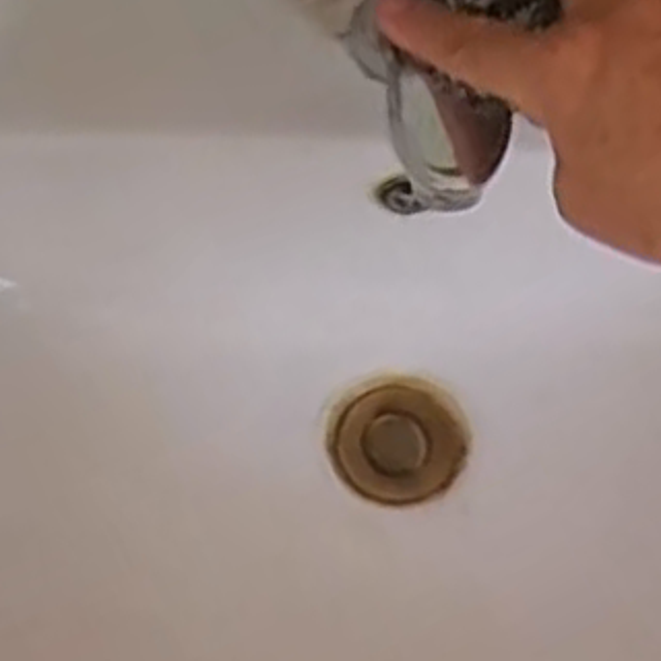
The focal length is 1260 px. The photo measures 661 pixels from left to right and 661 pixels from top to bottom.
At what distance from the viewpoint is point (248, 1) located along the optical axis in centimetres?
60.2

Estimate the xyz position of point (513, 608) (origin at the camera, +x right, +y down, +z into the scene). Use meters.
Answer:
(0.085, 0.129, 0.578)

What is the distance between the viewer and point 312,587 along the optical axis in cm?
58.6

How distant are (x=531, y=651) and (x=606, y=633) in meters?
0.035

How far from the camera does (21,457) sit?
561mm

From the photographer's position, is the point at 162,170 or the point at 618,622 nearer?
the point at 618,622

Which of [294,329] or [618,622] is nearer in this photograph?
[618,622]

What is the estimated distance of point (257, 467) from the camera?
2.008ft

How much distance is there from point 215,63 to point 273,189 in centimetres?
6.5

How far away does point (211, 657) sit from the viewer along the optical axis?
55.1 cm

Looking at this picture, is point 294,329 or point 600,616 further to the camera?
point 294,329

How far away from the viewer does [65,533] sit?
1.831 feet

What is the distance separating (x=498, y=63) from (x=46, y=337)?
285 millimetres

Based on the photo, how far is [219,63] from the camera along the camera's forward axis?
609 mm

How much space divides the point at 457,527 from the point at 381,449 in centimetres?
5.5

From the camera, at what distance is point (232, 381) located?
0.620 m

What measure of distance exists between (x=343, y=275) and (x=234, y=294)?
0.056 metres

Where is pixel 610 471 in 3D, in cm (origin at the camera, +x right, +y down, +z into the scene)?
(13.6, 6.9, 60.6)

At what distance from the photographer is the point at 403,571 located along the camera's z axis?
59.7 centimetres

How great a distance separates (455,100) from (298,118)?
8.67 inches

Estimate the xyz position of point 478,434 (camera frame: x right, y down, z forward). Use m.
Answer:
(0.075, 0.053, 0.633)
